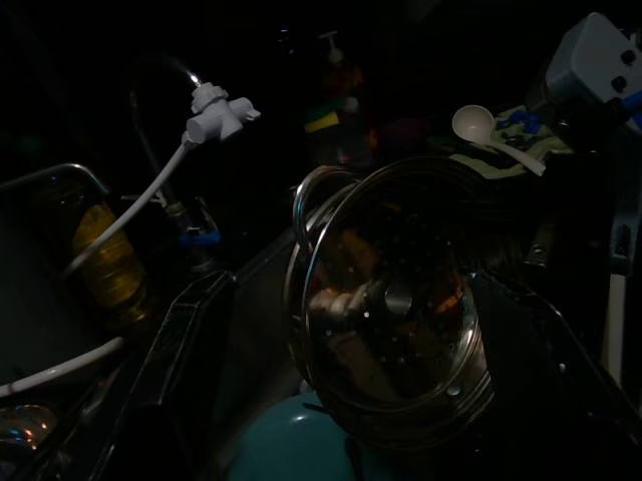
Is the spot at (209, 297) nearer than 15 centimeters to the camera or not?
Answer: yes
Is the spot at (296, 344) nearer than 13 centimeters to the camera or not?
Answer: no
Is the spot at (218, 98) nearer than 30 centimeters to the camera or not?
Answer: no
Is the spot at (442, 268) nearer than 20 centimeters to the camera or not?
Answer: no
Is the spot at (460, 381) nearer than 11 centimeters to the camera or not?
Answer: no
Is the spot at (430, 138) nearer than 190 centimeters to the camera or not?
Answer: yes
